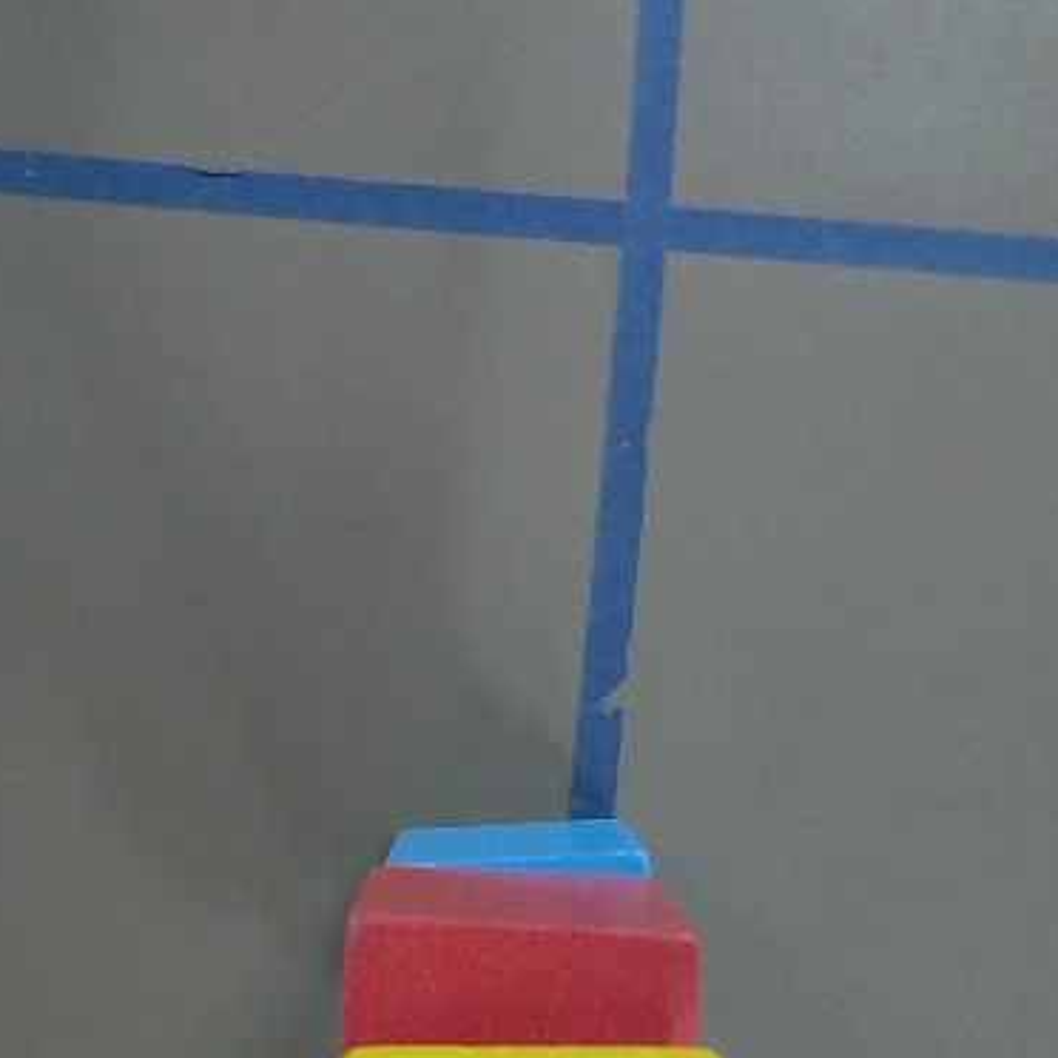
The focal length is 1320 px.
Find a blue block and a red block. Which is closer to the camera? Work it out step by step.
Blue block: at (601, 854), depth ≈ 24.2 cm
Red block: at (482, 959), depth ≈ 19.7 cm
Comparison: 19.7 < 24.2
Closer to the camera: red block
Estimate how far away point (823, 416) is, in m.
0.290
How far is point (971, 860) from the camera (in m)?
0.286
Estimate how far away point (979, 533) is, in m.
0.288
